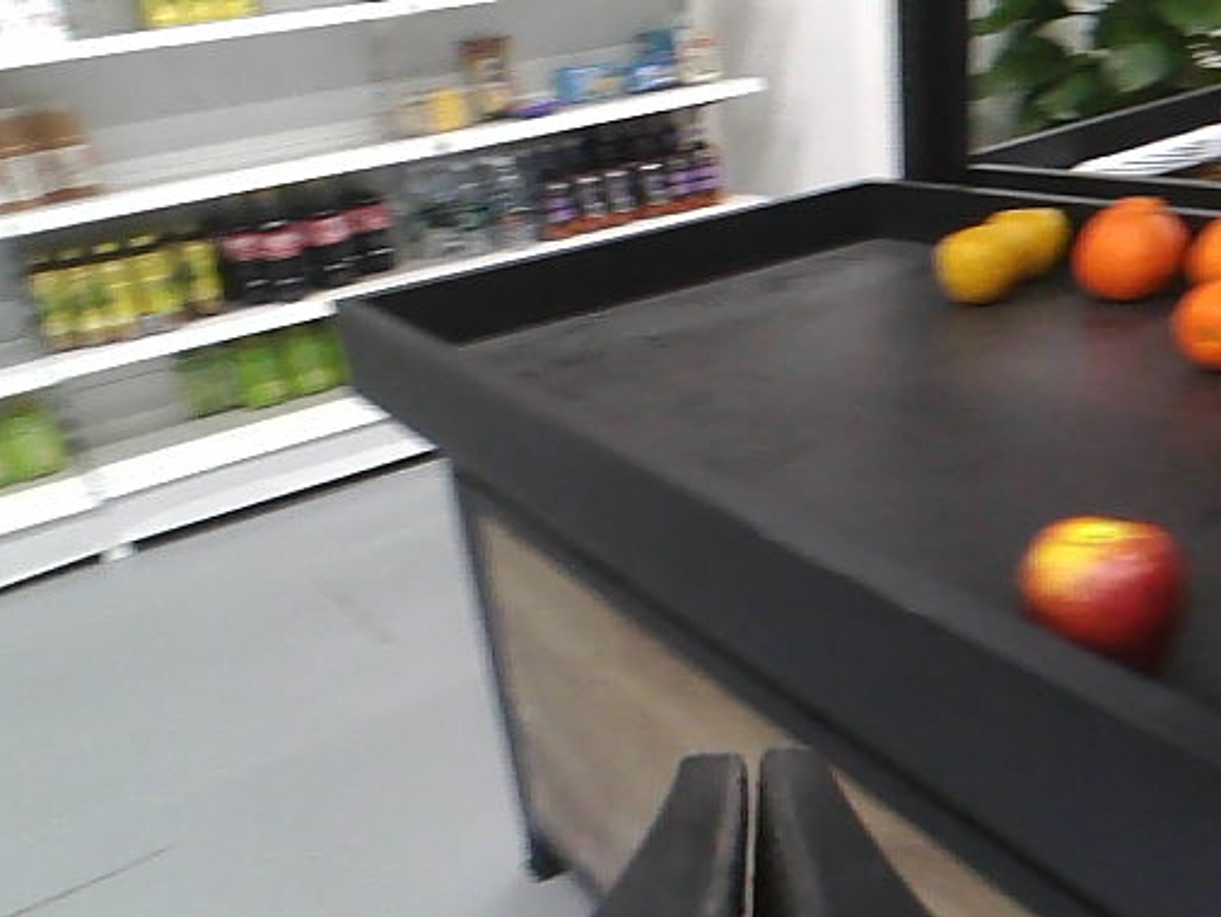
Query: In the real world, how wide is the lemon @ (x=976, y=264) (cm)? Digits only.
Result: 7.3
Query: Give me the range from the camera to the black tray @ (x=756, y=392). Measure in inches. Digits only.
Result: 37.9
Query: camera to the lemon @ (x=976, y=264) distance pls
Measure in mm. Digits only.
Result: 1041
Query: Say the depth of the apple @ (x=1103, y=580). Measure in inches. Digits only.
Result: 23.1
